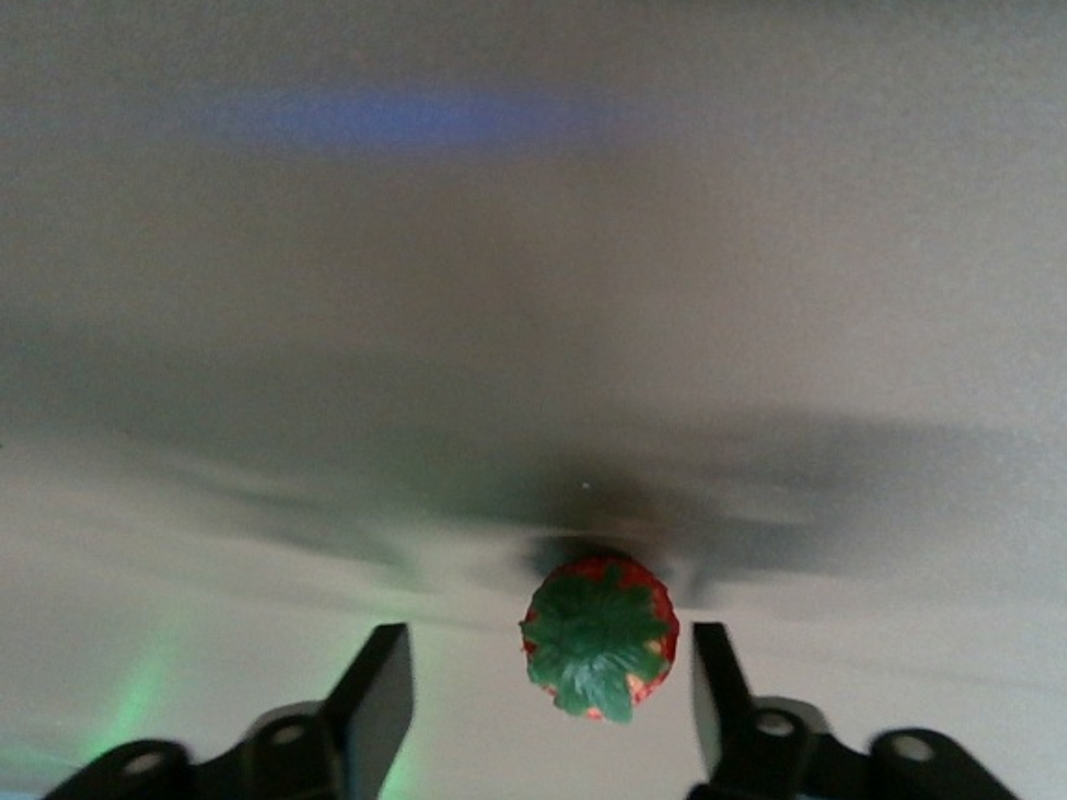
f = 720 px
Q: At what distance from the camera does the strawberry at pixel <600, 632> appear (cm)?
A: roughly 13.5 centimeters
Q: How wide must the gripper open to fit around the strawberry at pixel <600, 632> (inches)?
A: roughly 1.2 inches
